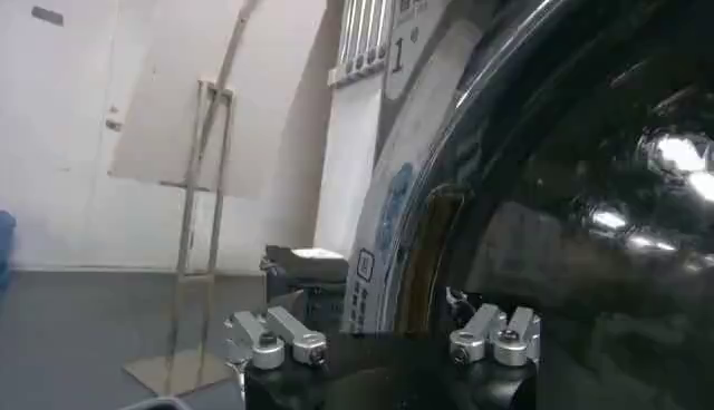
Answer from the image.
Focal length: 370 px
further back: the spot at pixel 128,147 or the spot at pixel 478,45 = spot at pixel 128,147
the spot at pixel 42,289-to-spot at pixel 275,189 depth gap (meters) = 1.1
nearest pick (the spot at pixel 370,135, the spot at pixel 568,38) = spot at pixel 568,38
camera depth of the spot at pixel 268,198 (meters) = 3.2
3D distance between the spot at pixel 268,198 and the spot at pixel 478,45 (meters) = 3.1
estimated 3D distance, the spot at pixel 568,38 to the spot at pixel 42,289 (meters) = 2.8
